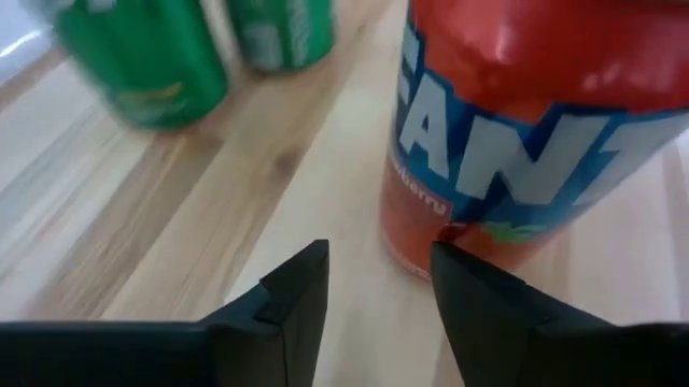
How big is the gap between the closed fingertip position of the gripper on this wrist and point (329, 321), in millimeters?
49

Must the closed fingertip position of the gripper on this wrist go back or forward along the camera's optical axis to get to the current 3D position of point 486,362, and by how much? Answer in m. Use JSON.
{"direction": "back", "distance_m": 0.038}

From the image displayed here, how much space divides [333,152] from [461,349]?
0.409ft

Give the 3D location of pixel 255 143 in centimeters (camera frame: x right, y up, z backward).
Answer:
(-5.0, 2.9, -18.8)

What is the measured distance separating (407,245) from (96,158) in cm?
16.9

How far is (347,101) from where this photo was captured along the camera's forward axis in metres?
0.20

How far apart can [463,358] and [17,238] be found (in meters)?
0.20

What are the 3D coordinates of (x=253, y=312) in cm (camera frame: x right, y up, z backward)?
(-1.7, -2.1, -6.2)

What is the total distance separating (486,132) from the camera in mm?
70

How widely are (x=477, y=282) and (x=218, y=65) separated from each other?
17.1 centimetres

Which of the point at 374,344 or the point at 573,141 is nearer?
the point at 573,141

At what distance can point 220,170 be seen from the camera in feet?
0.59

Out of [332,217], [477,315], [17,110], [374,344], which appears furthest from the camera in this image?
[17,110]

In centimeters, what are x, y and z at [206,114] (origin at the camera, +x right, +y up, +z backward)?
(-7.8, 4.5, -19.1)

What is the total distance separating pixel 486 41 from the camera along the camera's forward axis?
60 mm

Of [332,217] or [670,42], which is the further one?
[332,217]

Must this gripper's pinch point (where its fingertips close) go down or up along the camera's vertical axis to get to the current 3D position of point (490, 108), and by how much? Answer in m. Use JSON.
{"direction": "up", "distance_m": 0.036}

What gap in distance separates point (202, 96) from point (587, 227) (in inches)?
7.94

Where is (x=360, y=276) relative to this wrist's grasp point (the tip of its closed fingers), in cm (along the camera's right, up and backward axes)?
(-0.5, -1.6, -4.2)

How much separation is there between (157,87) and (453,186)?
0.15 meters

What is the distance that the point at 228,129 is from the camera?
7.62 inches

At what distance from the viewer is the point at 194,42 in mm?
161

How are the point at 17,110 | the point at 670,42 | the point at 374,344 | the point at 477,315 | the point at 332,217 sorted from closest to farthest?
the point at 670,42
the point at 477,315
the point at 374,344
the point at 332,217
the point at 17,110

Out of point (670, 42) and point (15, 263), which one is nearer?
point (670, 42)

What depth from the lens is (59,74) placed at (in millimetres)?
214

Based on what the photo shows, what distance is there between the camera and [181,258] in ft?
0.51

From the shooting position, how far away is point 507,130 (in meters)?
0.07
